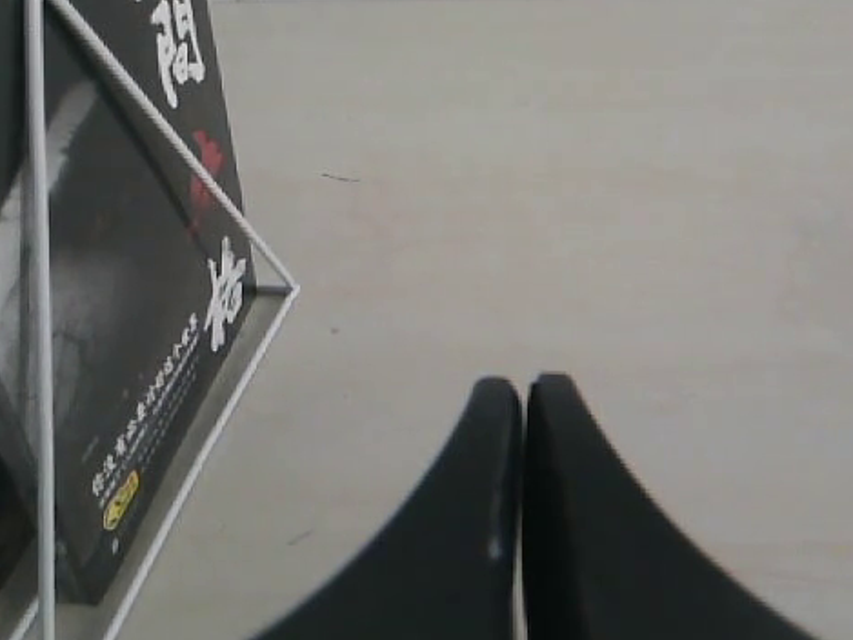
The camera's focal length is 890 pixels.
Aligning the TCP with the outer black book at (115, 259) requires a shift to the left.
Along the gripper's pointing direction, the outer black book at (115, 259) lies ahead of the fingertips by 15.4 cm.
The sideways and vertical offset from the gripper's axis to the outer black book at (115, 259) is 12.5 cm left and 4.1 cm down.
